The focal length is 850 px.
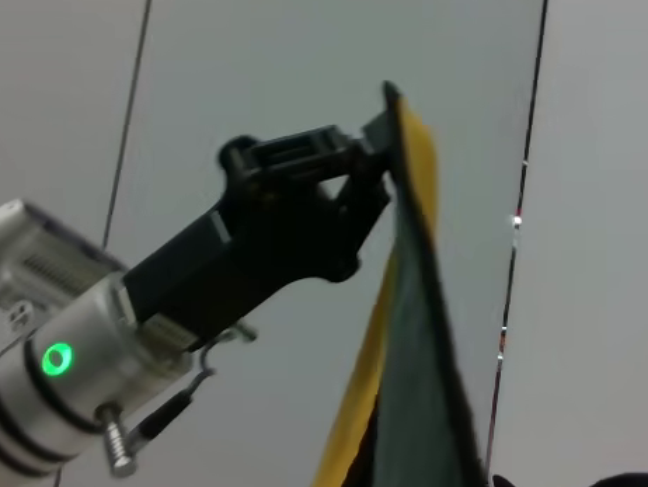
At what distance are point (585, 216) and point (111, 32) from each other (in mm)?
460

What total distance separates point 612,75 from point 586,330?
234 millimetres

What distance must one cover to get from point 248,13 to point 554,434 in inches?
18.81

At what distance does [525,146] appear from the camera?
847 millimetres

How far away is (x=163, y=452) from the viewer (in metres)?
0.746

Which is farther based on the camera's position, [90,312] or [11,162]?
[11,162]

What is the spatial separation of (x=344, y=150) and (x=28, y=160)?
1.666 ft

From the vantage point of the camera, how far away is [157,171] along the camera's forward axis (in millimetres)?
766

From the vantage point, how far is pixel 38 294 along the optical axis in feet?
1.215

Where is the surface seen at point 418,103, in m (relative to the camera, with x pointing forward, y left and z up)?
(0.830, -0.093, 0.138)

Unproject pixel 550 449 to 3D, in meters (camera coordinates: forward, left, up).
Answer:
(0.762, -0.203, -0.185)

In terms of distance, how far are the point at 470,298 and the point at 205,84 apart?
12.73 inches

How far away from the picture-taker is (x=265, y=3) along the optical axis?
804 millimetres

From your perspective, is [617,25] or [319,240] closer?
[319,240]

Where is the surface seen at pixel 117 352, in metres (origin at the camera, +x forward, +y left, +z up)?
(0.325, 0.078, -0.042)

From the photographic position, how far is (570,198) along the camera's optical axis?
0.792 meters

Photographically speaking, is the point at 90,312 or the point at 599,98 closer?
the point at 90,312

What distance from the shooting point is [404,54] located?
0.832 m

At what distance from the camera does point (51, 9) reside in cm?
75.7

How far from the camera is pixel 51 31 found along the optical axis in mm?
755

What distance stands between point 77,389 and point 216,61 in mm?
511
